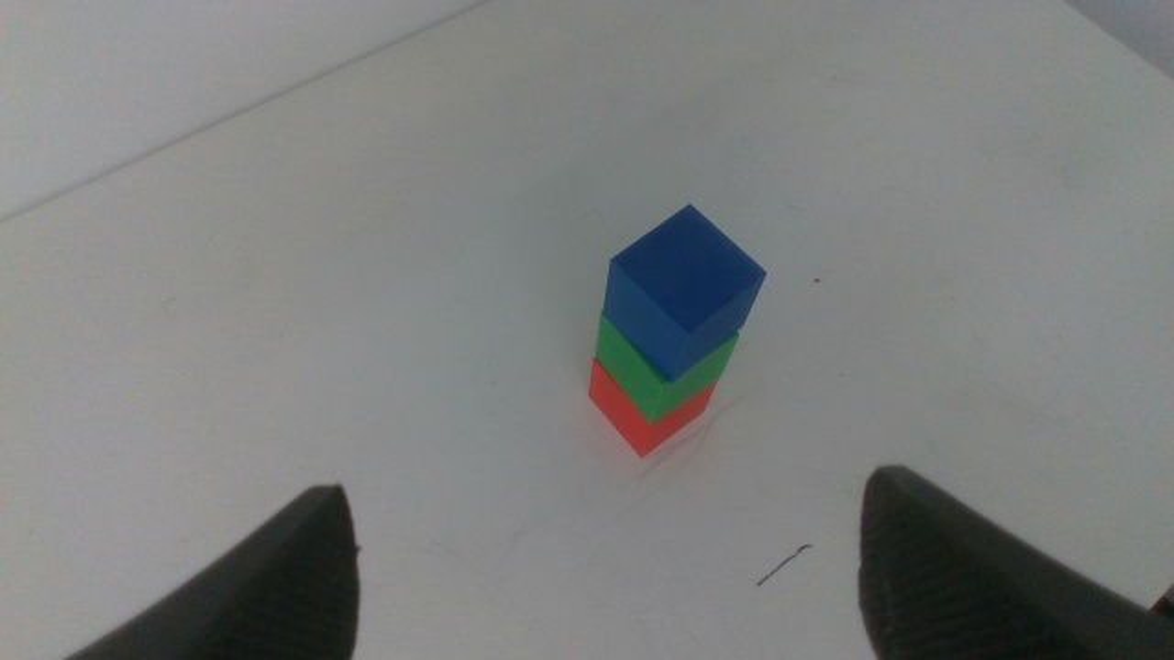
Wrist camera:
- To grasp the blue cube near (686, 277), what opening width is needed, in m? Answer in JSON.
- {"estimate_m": 0.065}
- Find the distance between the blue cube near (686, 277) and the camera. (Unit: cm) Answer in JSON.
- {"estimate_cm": 34.9}
